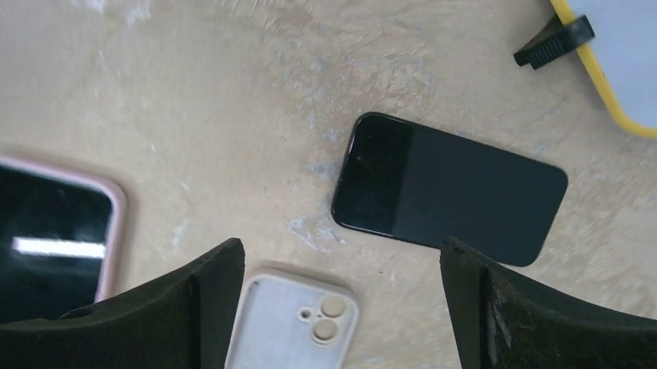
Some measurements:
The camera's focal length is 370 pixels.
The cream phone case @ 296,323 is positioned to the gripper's left.
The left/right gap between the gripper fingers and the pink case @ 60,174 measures six inches to the left.
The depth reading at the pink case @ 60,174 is eight inches.
